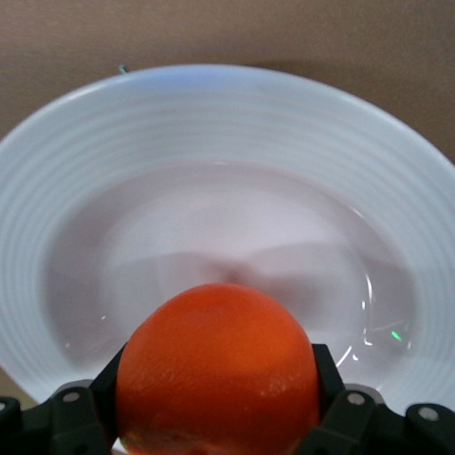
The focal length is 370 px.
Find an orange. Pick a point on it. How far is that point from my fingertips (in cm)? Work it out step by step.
Where the fingertips would meet: at (226, 370), depth ~ 16.4 cm
Orange: at (218, 376), depth ~ 10.5 cm
Forward = object depth - fingertip depth = 10.5 - 16.4 = -5.9 cm
Right of the fingertips ~ 0.2 cm
Down from the fingertips ~ -2.1 cm
Total distance = sqrt(forward**2 + right**2 + down**2) = sqrt((-5.9)**2 + 0.2**2 + (-2.1)**2) = 6.3 cm
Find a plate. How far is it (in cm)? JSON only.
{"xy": [158, 182], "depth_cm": 13.7}
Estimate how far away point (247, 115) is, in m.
0.111
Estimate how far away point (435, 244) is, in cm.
13.1
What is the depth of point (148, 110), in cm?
11.0
